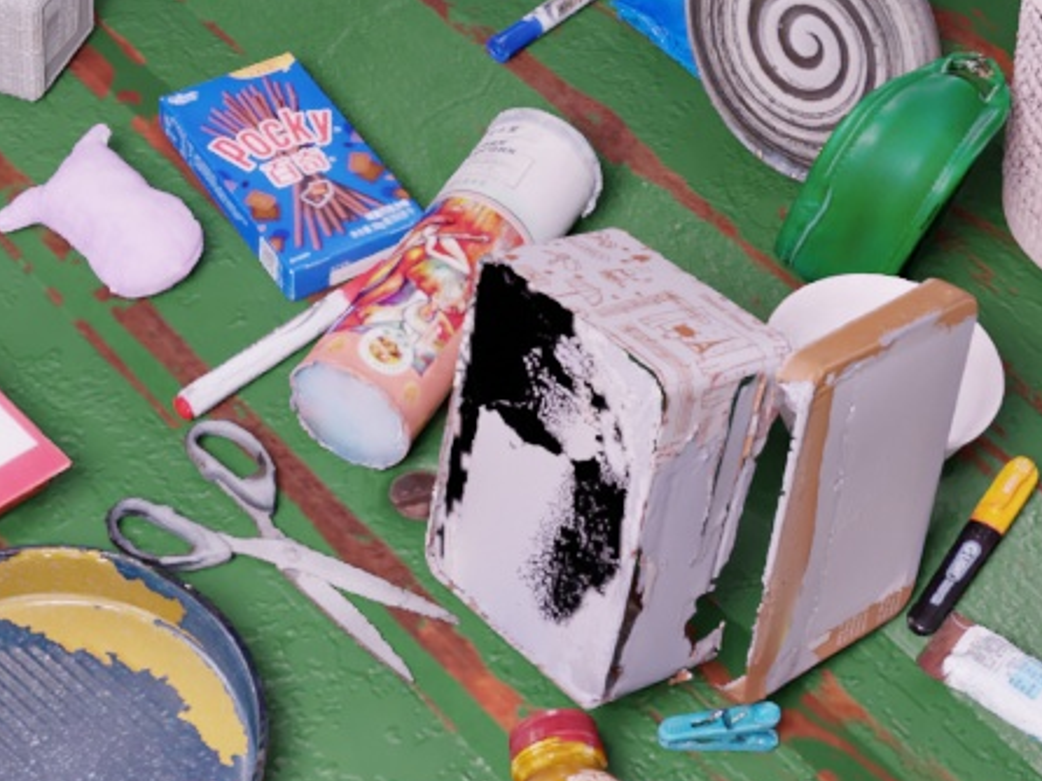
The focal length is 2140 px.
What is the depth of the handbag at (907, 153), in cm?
113.9
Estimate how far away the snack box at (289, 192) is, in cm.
118.7
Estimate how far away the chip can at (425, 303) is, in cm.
110.7
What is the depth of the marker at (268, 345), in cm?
110.9
